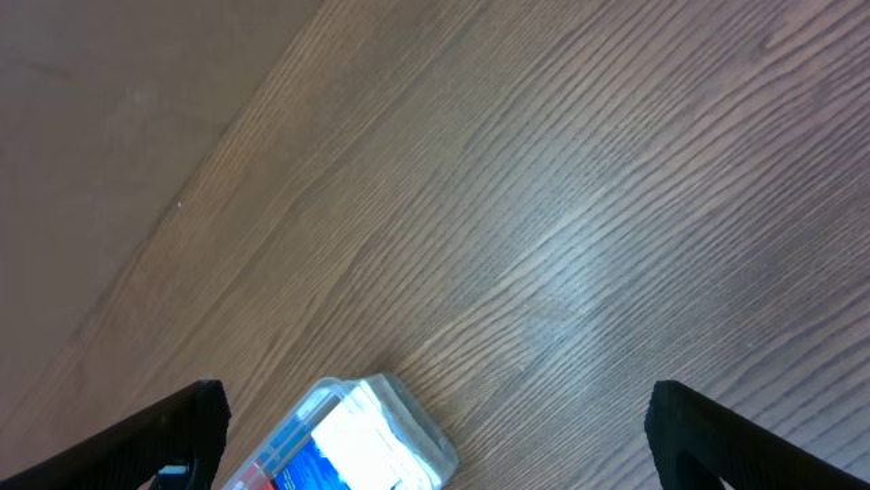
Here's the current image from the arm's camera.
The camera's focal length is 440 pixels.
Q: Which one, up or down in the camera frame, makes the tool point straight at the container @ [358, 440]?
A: down
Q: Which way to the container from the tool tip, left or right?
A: left
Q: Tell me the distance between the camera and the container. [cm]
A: 39.5 cm
